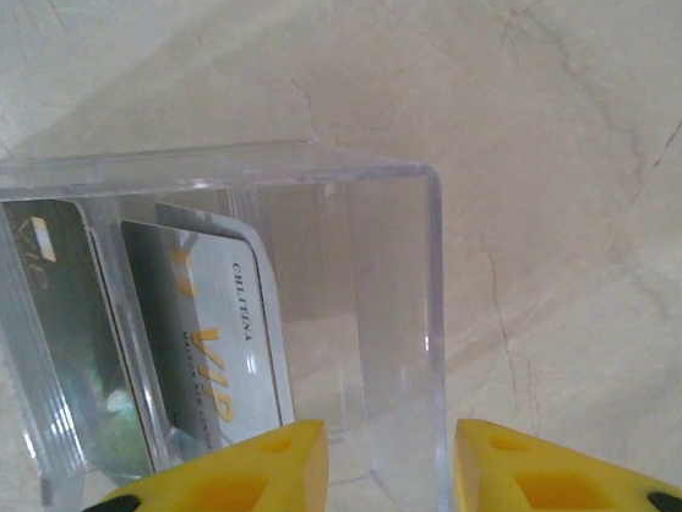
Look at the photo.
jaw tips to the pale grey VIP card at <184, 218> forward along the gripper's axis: 34 mm.
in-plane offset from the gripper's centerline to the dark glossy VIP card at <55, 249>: 83 mm left and 23 mm up.
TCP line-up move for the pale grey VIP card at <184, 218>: 47 mm left and 34 mm up.
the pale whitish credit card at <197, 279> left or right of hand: Left.
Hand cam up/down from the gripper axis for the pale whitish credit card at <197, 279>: Up.
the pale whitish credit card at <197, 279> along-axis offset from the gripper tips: 28 mm.
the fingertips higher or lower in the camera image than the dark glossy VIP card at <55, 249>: Lower.
